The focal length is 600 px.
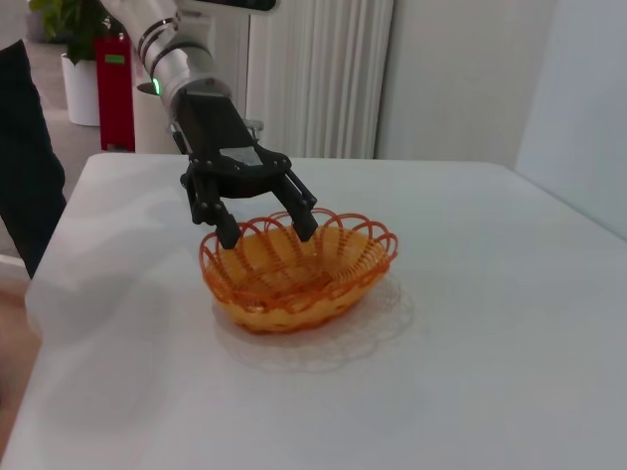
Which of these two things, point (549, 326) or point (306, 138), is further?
point (306, 138)

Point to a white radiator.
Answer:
(319, 75)

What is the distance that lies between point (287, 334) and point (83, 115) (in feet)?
11.541

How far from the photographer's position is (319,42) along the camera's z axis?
157.9cm

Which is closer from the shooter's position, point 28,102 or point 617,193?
point 617,193

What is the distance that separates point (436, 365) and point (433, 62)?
0.936 metres

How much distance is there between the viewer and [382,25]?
5.006 ft

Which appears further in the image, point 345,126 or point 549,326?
point 345,126

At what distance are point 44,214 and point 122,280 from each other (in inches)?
35.40

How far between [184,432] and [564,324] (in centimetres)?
30.8

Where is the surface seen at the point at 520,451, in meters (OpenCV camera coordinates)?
(0.117, 0.122, 0.341)

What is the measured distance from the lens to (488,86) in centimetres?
98.1

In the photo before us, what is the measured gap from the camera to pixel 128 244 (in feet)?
1.835

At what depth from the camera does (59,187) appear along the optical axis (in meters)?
1.306

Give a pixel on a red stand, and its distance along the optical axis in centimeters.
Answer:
(115, 89), 323.3 centimeters

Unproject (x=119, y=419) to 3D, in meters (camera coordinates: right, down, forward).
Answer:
(-0.109, 0.105, 0.345)

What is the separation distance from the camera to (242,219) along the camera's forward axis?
635 millimetres

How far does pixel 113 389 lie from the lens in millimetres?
369

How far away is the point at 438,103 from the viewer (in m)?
1.195

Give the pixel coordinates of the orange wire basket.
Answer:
(294, 283)
